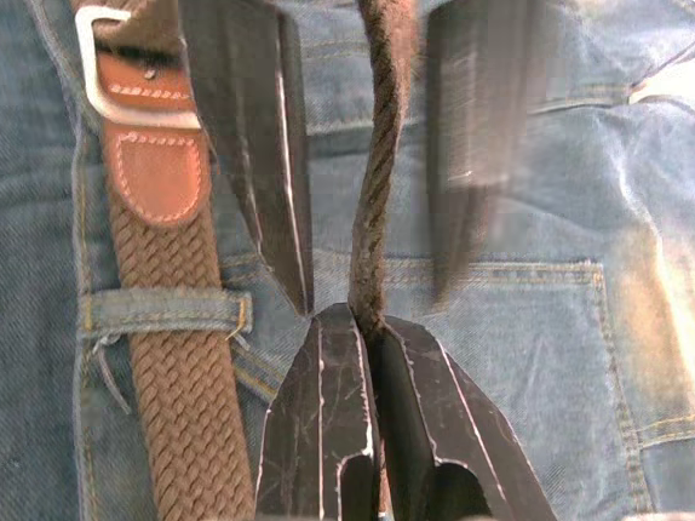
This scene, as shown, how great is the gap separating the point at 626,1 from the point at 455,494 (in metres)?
0.401

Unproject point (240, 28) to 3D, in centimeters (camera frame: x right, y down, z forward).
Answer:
(-1.8, -3.9, 8.0)

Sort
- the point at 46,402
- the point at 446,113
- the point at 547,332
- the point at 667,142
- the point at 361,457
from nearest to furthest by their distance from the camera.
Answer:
1. the point at 361,457
2. the point at 446,113
3. the point at 46,402
4. the point at 547,332
5. the point at 667,142

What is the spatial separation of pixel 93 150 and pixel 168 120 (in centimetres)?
2.8

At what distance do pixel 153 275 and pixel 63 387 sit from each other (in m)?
0.043

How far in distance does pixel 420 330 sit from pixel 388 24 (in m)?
0.053

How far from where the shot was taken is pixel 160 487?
0.143m

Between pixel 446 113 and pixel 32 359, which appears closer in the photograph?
pixel 446 113

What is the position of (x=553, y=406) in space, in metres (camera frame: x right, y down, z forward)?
(0.097, 0.069, 0.226)

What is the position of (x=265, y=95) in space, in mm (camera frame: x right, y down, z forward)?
(-14, -28, 82)

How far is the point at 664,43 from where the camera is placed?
356 millimetres

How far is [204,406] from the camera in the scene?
0.152 meters

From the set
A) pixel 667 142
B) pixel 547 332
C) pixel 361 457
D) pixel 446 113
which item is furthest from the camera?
pixel 667 142

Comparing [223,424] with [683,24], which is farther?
[683,24]

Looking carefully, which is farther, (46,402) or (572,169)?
(572,169)

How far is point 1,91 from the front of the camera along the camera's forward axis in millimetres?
158

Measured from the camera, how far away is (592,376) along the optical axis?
24.0cm

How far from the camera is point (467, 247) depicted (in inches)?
3.43

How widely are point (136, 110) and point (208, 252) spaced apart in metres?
0.056

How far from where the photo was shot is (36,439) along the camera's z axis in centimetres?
13.7

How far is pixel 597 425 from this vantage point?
23.3 centimetres

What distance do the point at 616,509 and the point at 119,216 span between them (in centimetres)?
25.3

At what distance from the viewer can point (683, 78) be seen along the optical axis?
14.08 inches
